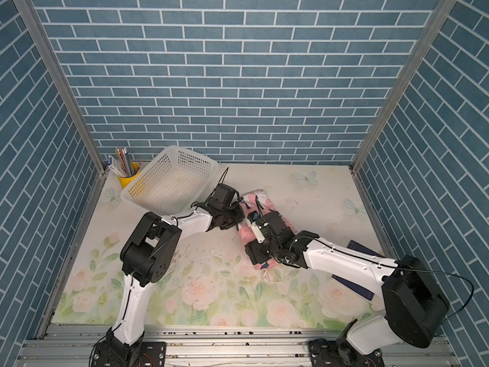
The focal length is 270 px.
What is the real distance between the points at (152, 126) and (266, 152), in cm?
51.1
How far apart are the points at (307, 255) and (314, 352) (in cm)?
35.8
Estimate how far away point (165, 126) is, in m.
1.092
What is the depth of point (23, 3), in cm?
74.4
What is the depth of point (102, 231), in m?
1.012
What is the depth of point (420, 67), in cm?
88.2
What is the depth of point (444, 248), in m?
0.788
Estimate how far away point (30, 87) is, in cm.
80.8
